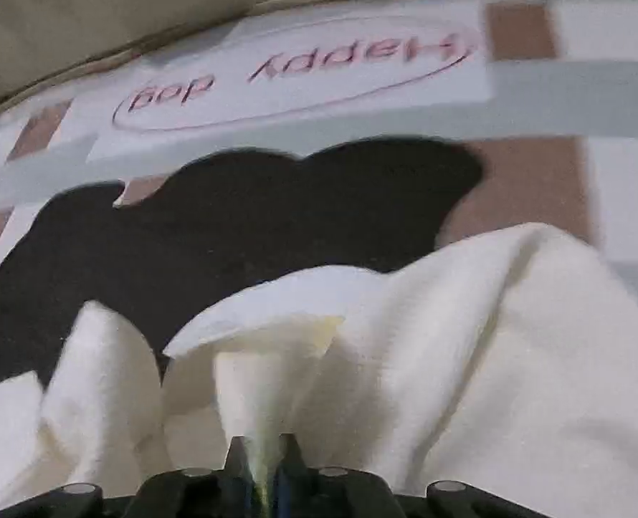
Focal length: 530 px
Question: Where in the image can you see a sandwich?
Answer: Not found

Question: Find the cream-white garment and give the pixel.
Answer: column 482, row 349

